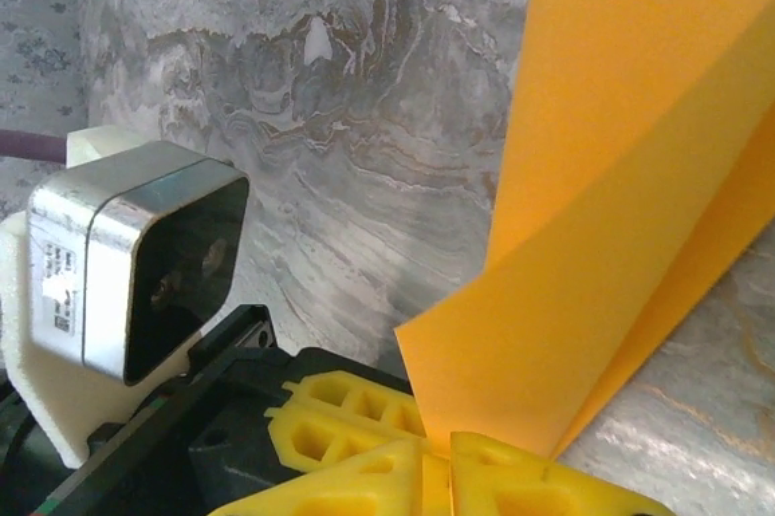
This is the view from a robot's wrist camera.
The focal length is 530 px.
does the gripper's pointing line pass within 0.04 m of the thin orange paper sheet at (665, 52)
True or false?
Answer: False
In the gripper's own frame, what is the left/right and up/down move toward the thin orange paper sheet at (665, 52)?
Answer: Go 0.044 m right and 0.066 m up.
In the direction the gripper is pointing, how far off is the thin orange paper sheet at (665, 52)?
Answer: 0.037 m from the fingertips.
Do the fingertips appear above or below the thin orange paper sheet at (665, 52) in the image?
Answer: In the image, the fingertips are below the thin orange paper sheet at (665, 52).
